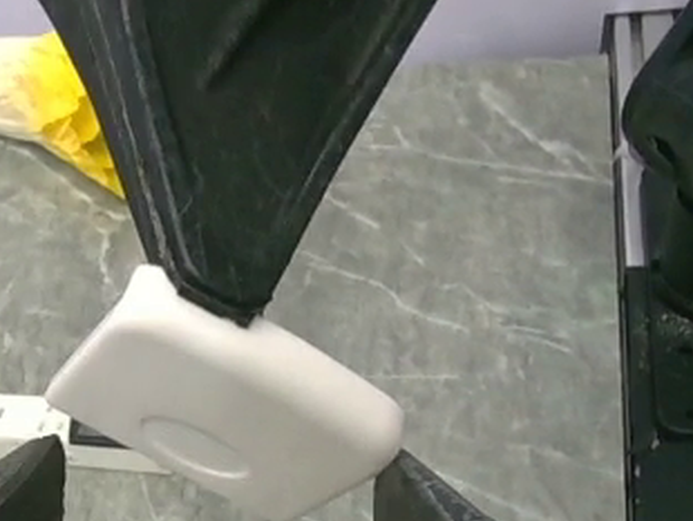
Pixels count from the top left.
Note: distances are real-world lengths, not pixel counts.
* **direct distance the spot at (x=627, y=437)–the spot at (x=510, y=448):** 5.4 cm.
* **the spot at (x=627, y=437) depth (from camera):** 42.4 cm.
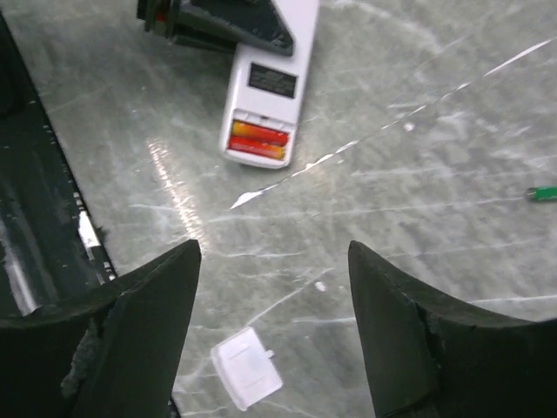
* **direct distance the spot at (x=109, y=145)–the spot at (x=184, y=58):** 9.5 cm.
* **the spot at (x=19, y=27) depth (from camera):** 29.4 cm.
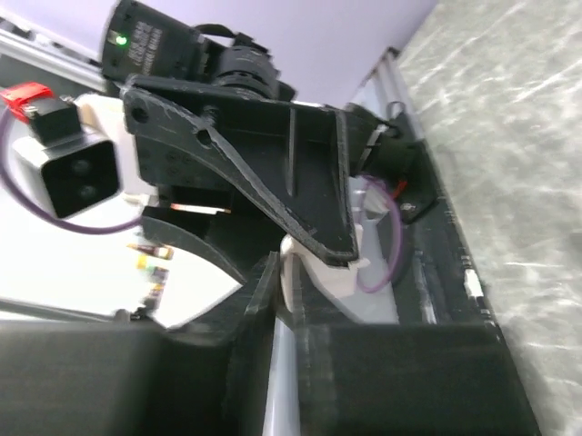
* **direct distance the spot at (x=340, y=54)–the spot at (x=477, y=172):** 41.5 cm.
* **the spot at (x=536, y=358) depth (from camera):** 28.5 cm.
